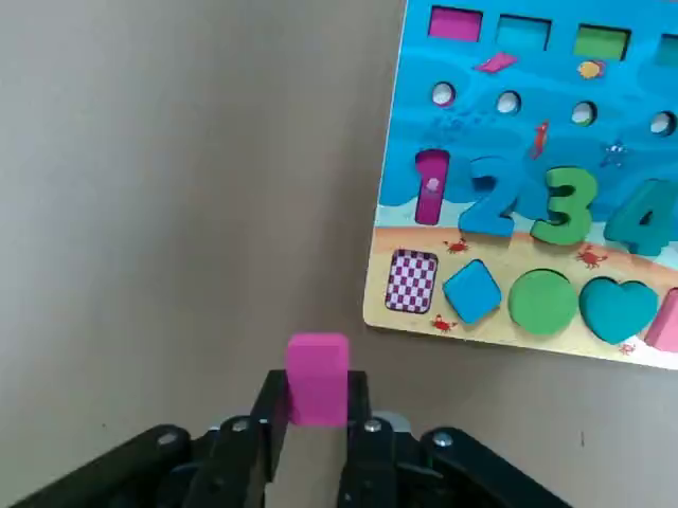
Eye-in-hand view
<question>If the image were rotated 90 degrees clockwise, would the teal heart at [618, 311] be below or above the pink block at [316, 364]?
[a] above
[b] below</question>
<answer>b</answer>
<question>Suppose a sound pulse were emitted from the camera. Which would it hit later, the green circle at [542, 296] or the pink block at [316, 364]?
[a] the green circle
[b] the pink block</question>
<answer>a</answer>
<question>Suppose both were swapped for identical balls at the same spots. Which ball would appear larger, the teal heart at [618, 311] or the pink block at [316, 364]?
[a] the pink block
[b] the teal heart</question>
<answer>a</answer>
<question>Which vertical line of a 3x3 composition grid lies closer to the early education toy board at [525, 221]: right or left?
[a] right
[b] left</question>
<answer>a</answer>
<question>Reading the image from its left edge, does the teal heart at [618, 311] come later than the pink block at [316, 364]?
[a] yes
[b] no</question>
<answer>a</answer>
